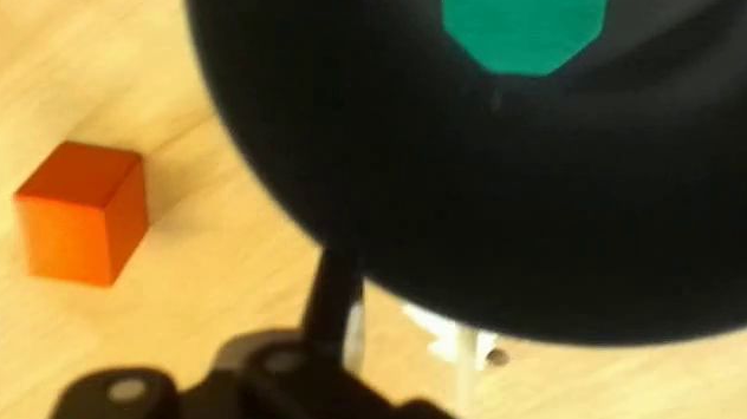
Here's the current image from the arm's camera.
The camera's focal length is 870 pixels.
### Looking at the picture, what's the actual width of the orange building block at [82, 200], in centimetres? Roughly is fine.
4cm

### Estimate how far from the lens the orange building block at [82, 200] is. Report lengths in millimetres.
262mm

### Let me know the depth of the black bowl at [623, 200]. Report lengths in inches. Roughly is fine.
10in

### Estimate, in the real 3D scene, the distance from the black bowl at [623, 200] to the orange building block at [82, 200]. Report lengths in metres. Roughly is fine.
0.16m

